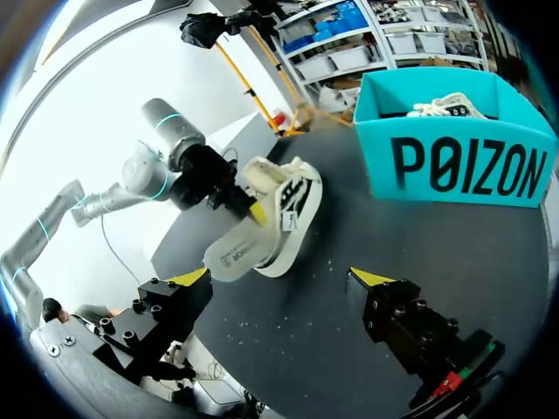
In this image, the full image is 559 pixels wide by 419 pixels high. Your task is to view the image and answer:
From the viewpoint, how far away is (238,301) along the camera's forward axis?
1.039 feet

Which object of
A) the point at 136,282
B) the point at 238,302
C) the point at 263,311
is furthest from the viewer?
the point at 136,282

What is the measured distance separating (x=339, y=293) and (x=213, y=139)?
86.3 centimetres

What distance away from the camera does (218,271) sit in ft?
0.78

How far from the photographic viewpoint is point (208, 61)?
57.97 inches

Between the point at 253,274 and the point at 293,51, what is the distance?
8.016 feet

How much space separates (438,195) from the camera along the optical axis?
0.22 meters

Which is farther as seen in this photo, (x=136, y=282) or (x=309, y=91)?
(x=309, y=91)

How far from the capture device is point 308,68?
175.8 cm

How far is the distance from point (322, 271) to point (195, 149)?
0.978 feet

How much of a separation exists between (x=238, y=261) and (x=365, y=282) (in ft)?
0.68

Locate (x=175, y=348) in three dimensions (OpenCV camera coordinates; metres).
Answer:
(-0.908, 1.207, 1.030)

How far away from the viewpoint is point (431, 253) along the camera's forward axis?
0.636 feet

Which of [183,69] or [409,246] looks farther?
[183,69]

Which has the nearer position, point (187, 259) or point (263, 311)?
point (263, 311)

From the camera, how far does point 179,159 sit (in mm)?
281

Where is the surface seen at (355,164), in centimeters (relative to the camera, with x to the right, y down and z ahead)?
(16.9, -9.9, 39.2)

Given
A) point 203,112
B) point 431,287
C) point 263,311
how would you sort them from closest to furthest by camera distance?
point 431,287, point 263,311, point 203,112

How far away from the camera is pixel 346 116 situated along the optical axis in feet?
6.28

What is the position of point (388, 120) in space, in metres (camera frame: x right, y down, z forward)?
(0.130, -0.107, 0.180)

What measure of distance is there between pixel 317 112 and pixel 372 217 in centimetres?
225.1

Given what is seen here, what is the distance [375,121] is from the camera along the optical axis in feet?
0.63

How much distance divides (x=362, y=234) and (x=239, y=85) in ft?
7.42
